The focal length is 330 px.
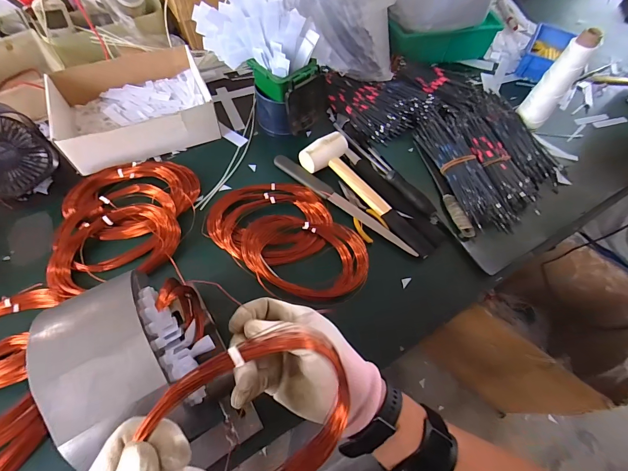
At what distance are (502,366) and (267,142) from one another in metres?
0.859

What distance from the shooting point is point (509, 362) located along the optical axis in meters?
0.871

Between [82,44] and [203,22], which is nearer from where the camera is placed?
[203,22]

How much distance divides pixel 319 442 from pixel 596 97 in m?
0.910

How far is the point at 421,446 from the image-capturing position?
11.56 inches

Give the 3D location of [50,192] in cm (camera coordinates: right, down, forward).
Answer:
(-42.9, -7.1, 53.7)

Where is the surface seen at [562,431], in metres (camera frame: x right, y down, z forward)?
(0.813, 0.641, 1.077)

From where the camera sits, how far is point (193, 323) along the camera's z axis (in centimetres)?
35.7

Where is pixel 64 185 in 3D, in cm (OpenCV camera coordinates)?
(-41.5, -8.4, 54.7)

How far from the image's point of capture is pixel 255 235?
481 mm

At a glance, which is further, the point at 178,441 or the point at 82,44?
the point at 82,44

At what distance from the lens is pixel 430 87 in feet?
2.161

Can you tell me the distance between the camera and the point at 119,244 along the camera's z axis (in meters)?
0.542

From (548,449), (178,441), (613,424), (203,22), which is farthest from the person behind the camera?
(613,424)

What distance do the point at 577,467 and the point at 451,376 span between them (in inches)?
18.50

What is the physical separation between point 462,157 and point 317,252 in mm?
293

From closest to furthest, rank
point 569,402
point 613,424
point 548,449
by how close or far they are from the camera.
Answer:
point 569,402 < point 548,449 < point 613,424

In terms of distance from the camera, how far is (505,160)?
0.556 m

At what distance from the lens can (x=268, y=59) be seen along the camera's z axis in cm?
50.0

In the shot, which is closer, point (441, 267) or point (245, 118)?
point (441, 267)

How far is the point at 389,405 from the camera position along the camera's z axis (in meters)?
0.296

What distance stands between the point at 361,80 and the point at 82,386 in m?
0.638

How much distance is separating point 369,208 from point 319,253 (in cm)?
11.0
